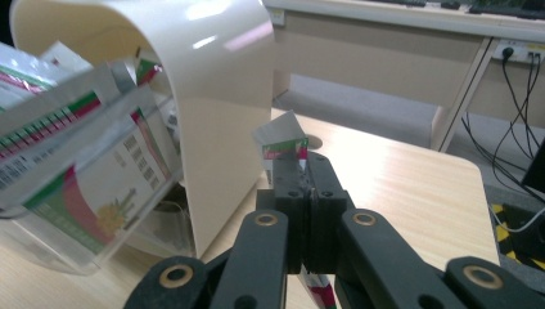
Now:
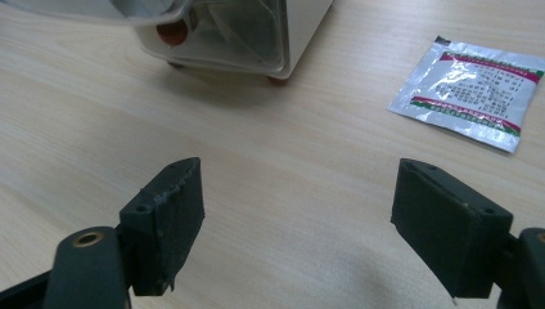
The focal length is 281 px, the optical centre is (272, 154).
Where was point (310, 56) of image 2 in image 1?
[225, 232]
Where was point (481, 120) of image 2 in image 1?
out of view
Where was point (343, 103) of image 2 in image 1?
hidden
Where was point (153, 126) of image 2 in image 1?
[76, 290]
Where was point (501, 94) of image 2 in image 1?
hidden
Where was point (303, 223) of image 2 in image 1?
out of view
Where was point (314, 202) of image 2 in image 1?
out of view
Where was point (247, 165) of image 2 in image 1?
out of view
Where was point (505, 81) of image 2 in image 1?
hidden
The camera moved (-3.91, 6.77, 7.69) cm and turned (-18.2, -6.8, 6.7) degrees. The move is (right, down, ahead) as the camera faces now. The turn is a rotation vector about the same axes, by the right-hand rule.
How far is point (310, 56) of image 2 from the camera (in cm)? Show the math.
In image 1: (225, 232)
Lens distortion: small
Corrected for the turn = (225, 232) rotated by (18.2, 6.8, -6.7) degrees = (264, 143)
Shift in y = 143 - 56 = 87 px
Pixels from centre = 143 - 154 = -11 px
Depth = (focal length * move down - pixels from centre * move ahead) / shift = (281 * 6.77 - (-11) * 7.69) / 87 = (1902.37 - (-84.59)) / 87 = 1986.96 / 87 = 22.8 cm
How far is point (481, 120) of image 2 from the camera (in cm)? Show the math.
In image 1: out of view, so can't triangulate
Depth ~ 16.0 cm
